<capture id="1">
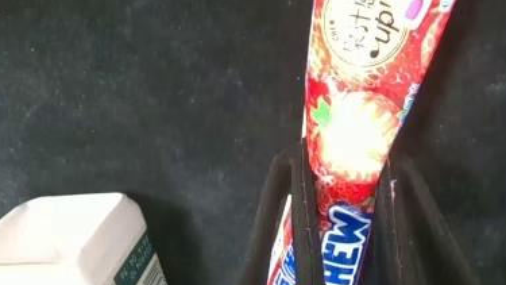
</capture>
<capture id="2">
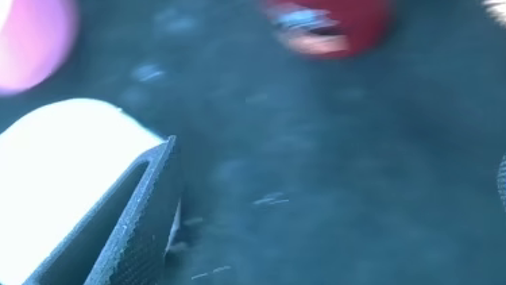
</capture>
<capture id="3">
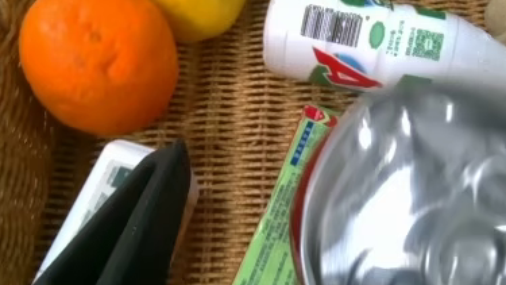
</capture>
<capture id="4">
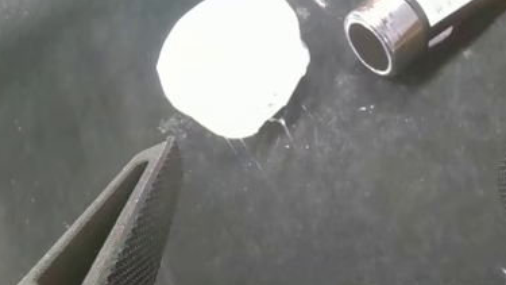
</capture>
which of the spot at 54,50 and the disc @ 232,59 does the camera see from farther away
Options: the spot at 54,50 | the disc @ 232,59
the spot at 54,50

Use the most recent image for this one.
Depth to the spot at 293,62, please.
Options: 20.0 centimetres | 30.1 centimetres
30.1 centimetres

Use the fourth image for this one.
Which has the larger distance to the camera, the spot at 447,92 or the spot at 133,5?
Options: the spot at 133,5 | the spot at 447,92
the spot at 133,5

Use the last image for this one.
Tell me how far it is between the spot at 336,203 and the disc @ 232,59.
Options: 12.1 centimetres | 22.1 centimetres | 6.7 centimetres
12.1 centimetres

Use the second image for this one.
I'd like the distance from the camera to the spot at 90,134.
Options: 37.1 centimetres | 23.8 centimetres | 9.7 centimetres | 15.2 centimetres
23.8 centimetres

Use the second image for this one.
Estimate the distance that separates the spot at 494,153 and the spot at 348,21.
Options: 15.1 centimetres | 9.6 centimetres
9.6 centimetres

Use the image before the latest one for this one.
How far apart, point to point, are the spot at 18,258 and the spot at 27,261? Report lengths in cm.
0.8 centimetres

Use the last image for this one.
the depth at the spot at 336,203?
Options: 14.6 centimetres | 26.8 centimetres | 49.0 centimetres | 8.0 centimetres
26.8 centimetres

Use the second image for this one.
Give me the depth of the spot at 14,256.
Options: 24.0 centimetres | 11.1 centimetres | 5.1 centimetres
24.0 centimetres

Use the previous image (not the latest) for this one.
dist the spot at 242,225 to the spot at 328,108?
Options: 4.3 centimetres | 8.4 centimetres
8.4 centimetres

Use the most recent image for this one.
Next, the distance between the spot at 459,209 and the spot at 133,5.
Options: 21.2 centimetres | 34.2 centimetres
34.2 centimetres

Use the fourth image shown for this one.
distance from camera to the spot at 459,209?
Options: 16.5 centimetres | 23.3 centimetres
23.3 centimetres

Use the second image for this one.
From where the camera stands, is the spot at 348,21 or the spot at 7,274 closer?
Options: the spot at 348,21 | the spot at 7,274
the spot at 348,21

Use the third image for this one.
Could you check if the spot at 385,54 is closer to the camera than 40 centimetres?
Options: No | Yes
Yes

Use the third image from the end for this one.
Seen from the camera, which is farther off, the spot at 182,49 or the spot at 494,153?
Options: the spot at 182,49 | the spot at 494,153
the spot at 182,49

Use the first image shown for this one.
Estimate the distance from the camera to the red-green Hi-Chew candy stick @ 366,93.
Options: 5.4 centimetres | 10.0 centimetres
10.0 centimetres

